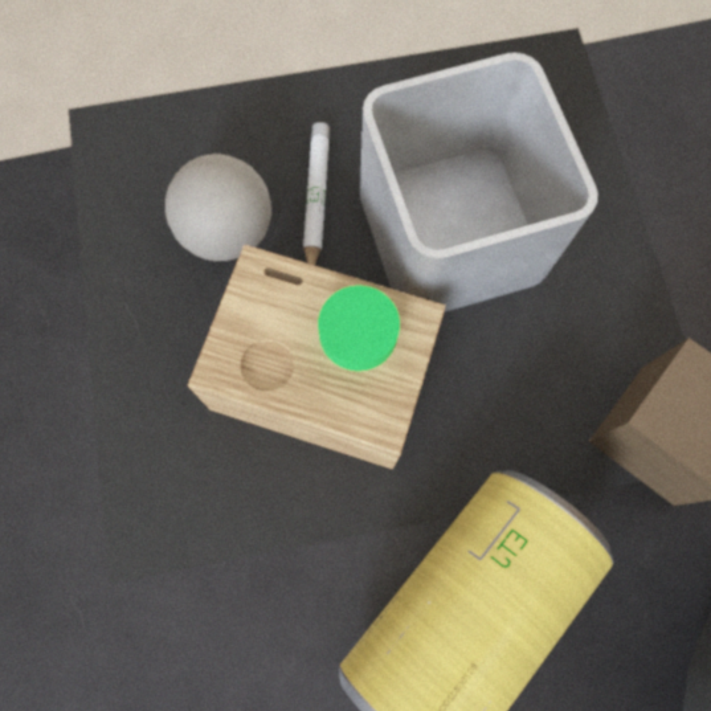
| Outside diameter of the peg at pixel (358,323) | 38 mm |
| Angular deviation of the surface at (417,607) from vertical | 40 degrees |
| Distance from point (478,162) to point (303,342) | 171 mm |
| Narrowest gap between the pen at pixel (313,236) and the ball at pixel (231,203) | 22 mm |
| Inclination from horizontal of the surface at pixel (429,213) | 0 degrees |
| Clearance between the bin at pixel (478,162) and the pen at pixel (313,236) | 20 mm |
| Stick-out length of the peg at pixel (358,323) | 13 mm |
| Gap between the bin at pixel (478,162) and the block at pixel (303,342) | 9 mm |
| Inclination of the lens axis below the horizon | 74 degrees |
